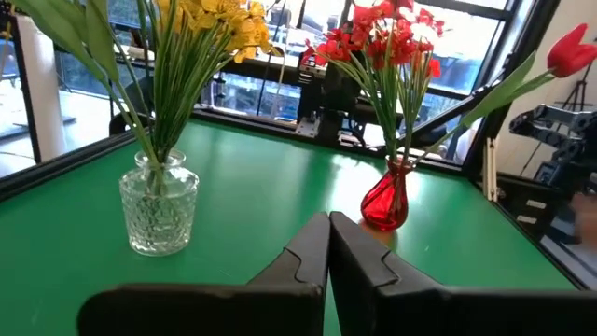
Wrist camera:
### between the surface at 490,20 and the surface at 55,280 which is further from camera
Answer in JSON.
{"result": "surface at 490,20"}

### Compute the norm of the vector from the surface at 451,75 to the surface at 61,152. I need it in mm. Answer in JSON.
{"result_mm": 3659}

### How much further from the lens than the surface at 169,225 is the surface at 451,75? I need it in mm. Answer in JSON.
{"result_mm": 2978}

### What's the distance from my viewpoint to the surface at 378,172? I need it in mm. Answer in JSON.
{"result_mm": 682}

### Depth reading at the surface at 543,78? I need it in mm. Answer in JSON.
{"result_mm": 347}

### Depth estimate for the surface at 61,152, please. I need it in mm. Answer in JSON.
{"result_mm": 2081}

